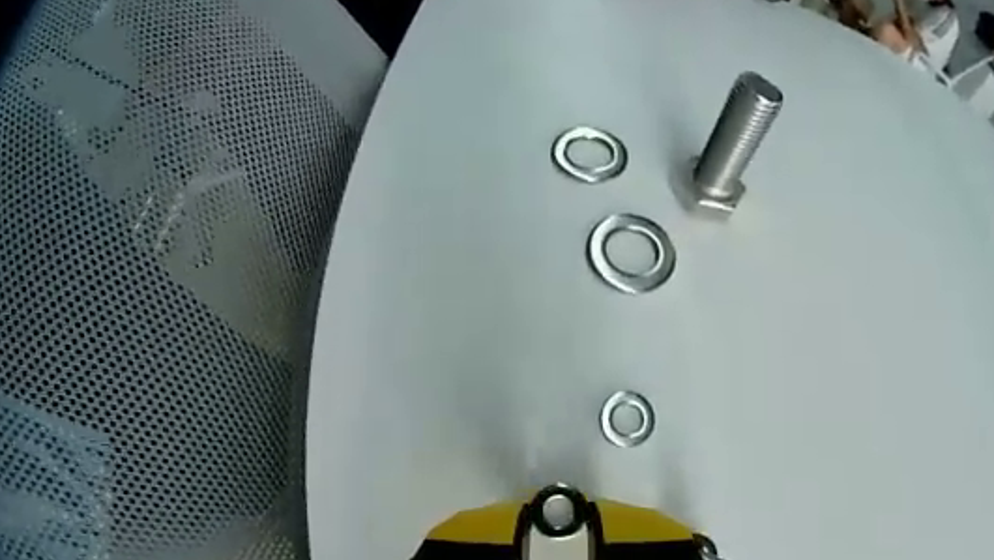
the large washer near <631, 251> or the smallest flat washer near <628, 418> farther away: The large washer.
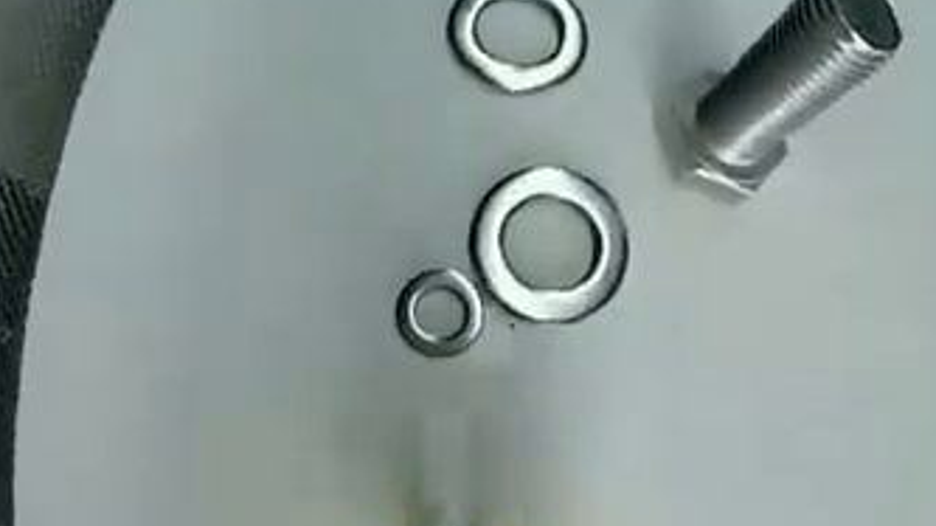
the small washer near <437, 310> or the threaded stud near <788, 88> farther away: The small washer.
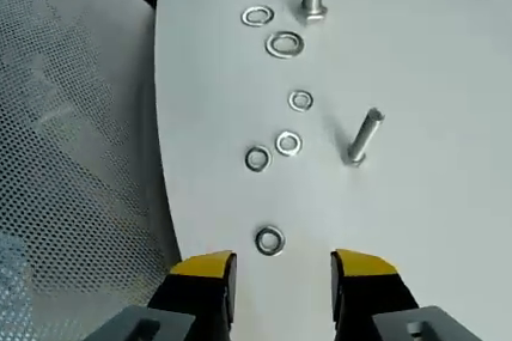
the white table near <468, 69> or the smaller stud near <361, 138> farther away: The white table.
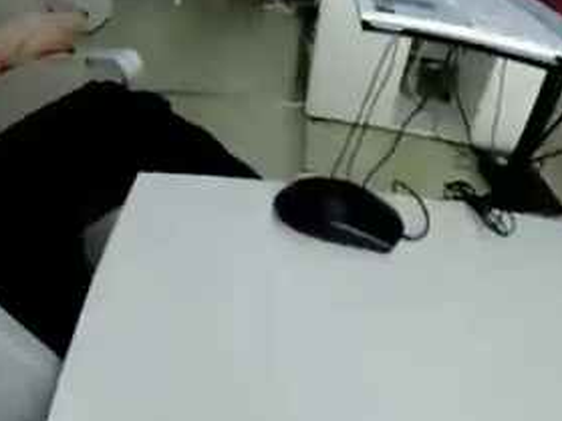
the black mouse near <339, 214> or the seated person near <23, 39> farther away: The seated person.
